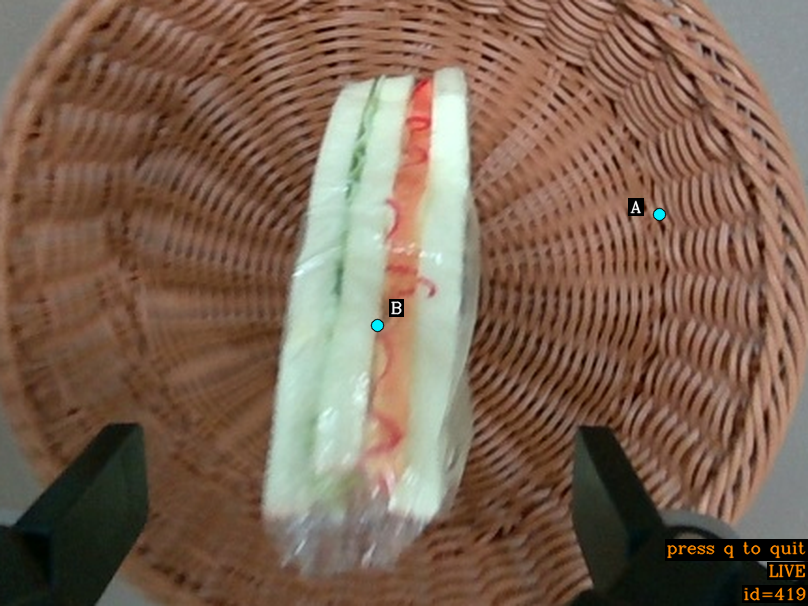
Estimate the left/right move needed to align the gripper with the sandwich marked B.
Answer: 0.1 centimetres to the right.
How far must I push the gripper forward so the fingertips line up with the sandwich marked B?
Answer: 3.9 centimetres.
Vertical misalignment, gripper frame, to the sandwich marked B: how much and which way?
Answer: 1.3 centimetres up.
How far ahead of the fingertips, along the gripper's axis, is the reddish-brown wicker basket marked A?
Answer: 11.5 centimetres.
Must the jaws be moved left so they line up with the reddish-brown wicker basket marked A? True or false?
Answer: False.
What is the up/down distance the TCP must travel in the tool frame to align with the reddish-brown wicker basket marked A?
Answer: 2.9 centimetres up.
